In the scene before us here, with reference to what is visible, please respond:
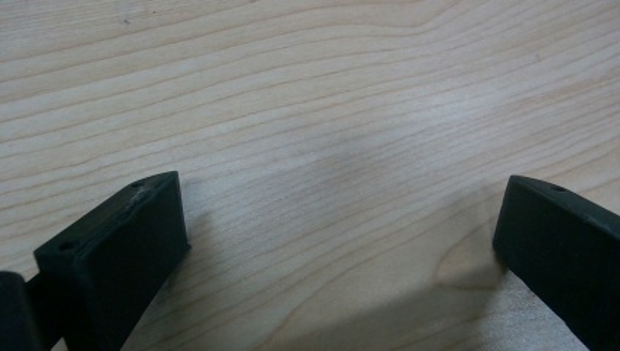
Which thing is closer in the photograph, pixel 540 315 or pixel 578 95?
pixel 540 315

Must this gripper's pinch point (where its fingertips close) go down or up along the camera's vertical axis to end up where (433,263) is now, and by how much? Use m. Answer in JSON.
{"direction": "down", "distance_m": 0.019}

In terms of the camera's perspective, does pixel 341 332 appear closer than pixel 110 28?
Yes

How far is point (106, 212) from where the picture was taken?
0.065 meters

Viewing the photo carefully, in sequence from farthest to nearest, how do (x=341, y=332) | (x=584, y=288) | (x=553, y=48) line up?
1. (x=553, y=48)
2. (x=341, y=332)
3. (x=584, y=288)

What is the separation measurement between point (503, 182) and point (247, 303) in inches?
3.56

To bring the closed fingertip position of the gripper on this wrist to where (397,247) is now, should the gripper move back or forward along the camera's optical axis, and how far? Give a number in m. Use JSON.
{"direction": "back", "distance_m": 0.017}

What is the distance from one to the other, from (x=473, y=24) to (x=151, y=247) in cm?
14.8

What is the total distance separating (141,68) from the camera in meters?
0.125

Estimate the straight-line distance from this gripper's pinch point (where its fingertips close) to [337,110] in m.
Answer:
0.032

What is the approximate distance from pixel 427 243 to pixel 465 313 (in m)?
0.021

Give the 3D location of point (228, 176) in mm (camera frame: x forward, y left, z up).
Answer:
(106, 27, 0)

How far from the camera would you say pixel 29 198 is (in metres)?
0.103

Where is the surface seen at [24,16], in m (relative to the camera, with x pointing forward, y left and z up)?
(0.137, 0.124, 0.069)

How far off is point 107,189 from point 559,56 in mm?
178

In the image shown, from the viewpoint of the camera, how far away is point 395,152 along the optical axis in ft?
0.360

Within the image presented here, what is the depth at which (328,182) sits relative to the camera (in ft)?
0.345

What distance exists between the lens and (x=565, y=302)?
6.6 cm

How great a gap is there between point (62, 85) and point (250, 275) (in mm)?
106

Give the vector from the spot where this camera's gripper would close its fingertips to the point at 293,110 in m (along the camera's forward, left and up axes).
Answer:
(0.004, 0.016, 0.032)

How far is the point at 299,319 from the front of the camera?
88 millimetres

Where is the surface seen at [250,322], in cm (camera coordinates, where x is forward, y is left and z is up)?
(8.8, 1.6, -4.1)

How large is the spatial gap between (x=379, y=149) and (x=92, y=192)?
0.097 m

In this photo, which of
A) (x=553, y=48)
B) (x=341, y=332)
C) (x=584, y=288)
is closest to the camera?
(x=584, y=288)

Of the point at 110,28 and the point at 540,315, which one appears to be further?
the point at 110,28

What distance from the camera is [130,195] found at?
7.2cm

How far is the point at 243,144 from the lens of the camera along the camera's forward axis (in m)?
0.111
